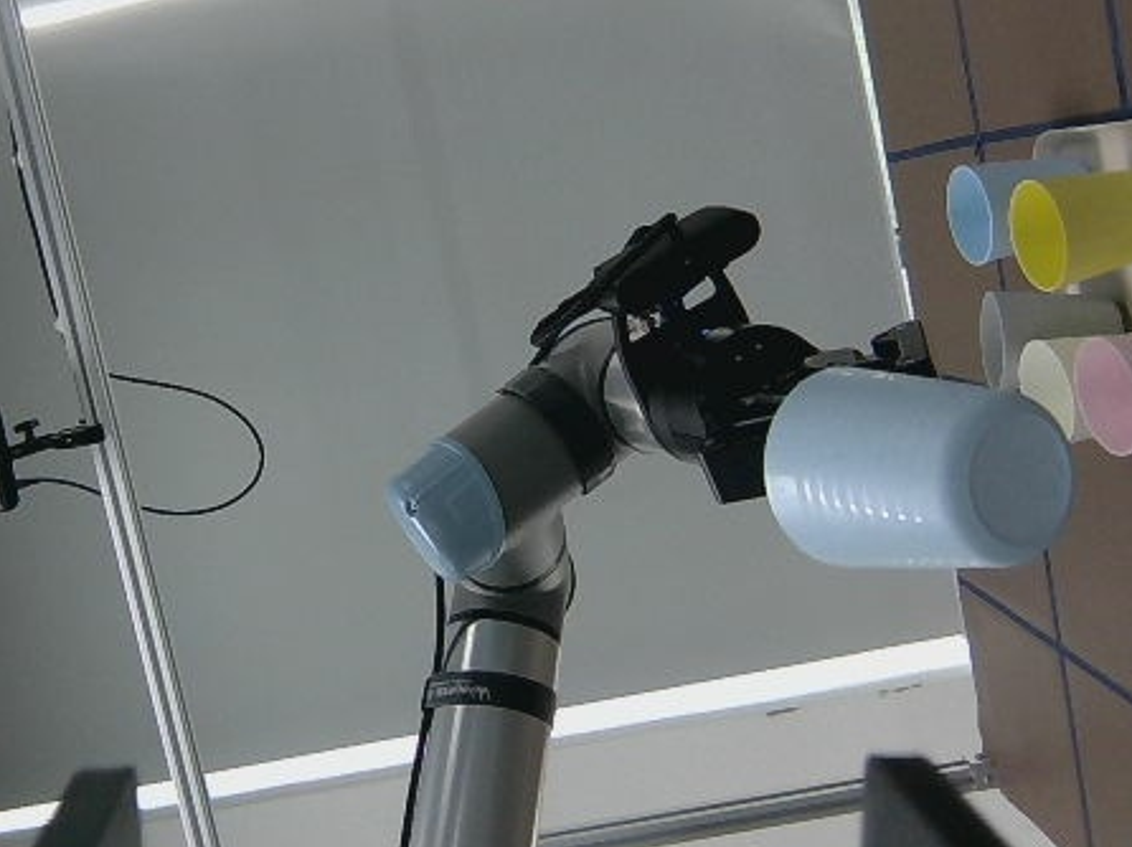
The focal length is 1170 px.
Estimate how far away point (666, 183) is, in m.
2.47
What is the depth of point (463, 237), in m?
2.52
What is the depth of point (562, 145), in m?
2.49
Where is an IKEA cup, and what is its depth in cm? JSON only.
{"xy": [894, 470], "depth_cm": 39.3}
